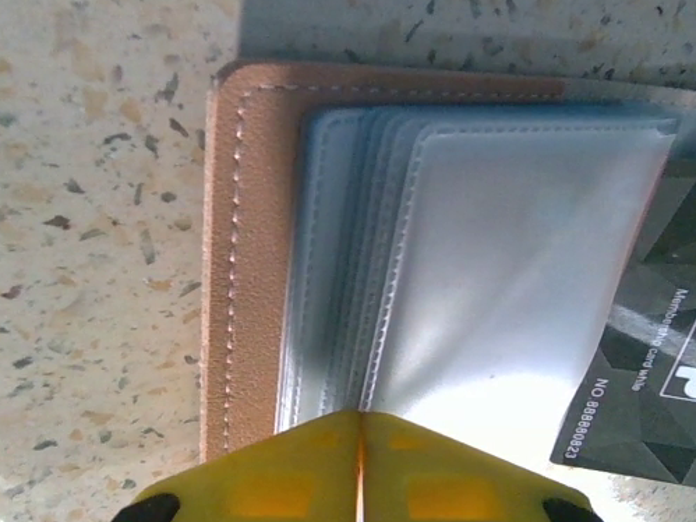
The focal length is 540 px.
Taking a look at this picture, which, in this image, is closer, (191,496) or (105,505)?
(191,496)

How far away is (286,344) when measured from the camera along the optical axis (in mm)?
84

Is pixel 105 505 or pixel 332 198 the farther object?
pixel 105 505

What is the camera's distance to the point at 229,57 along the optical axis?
67 millimetres

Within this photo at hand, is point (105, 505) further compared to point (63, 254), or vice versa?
point (105, 505)

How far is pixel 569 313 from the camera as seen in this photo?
0.100 metres

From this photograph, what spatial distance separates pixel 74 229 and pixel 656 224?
10.3 cm

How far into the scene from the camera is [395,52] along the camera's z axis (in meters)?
0.077

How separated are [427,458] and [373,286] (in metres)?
0.024

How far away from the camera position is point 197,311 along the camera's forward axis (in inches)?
3.28

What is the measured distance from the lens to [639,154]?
0.285 feet

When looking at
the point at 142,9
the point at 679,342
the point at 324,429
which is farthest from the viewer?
the point at 679,342

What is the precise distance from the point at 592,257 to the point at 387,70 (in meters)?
0.050

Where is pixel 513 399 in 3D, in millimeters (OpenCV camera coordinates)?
(32, 27, 106)

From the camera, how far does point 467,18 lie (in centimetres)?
7.9

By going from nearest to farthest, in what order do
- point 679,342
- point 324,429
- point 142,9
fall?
point 142,9 < point 324,429 < point 679,342

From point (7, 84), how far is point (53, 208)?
0.015 meters

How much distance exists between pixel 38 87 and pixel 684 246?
115 millimetres

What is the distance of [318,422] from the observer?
0.276 feet

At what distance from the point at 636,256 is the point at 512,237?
4.1 cm

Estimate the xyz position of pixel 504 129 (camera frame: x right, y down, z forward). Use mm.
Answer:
(21, -18, 73)

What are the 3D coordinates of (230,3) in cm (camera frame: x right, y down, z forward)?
(-1.4, -3.1, 6.4)

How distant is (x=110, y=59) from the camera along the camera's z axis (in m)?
0.061
